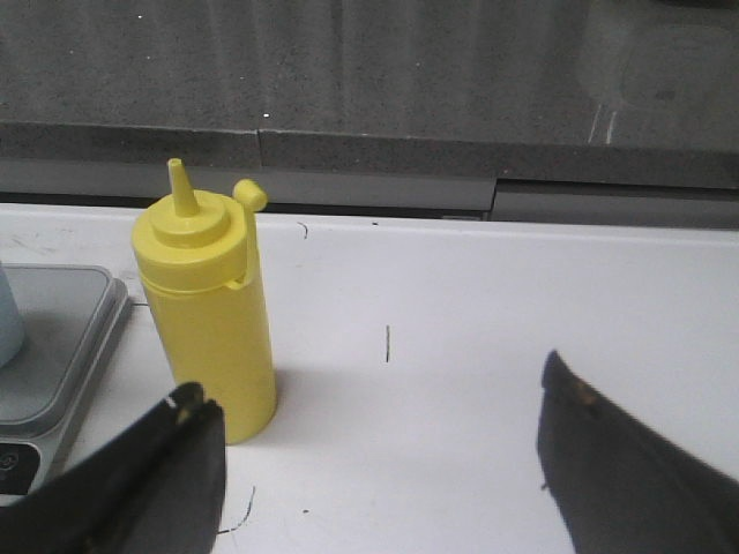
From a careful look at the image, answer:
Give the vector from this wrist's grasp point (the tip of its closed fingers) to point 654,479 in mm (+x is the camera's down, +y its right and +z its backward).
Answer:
(-4, 34, 42)

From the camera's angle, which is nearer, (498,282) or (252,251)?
(252,251)

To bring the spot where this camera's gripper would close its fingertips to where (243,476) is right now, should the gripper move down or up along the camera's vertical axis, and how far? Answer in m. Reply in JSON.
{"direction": "down", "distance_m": 0.102}

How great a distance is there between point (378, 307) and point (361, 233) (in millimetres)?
100

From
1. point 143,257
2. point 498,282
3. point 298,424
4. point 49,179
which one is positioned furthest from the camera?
point 49,179

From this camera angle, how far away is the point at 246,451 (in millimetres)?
374

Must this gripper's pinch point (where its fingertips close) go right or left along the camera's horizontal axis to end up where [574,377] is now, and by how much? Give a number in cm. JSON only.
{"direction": "right", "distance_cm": 3.7}

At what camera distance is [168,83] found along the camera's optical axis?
0.574m

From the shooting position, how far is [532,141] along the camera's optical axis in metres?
0.501

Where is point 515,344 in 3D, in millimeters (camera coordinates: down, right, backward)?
(64, 118, -450)

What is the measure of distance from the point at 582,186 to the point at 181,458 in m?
0.521

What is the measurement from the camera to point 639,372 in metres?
0.433

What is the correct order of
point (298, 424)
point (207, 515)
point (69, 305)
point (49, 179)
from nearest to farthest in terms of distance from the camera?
point (207, 515), point (298, 424), point (69, 305), point (49, 179)

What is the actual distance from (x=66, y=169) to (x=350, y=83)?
0.289m

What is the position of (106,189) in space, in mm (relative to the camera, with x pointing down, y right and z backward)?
(-73, -256, -564)

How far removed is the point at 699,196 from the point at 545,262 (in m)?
0.168

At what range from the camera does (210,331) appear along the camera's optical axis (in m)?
0.301

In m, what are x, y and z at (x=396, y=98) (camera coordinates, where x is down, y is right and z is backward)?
(-0.162, 0.030, -0.558)

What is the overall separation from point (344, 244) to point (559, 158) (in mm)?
208

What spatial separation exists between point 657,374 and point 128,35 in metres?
0.654

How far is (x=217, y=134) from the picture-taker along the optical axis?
0.506 metres

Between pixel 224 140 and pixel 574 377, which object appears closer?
pixel 574 377

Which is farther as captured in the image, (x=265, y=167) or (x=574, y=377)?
(x=265, y=167)

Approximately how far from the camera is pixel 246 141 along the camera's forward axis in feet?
1.672

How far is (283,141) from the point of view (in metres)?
0.509

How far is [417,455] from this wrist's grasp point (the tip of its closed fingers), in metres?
0.278

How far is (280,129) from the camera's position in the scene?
1.661 ft
